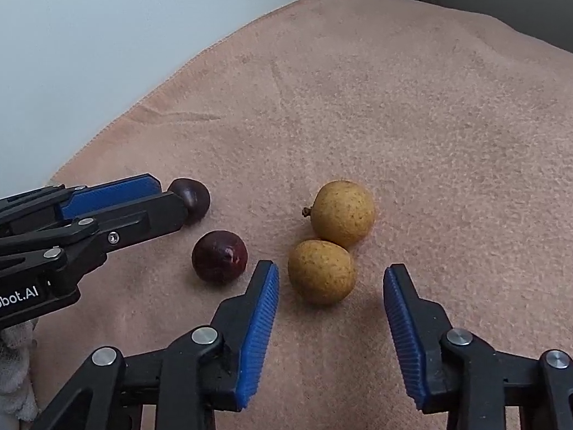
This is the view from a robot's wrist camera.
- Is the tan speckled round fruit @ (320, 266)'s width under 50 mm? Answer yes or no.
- yes
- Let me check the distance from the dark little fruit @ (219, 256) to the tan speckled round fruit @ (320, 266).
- 45 mm
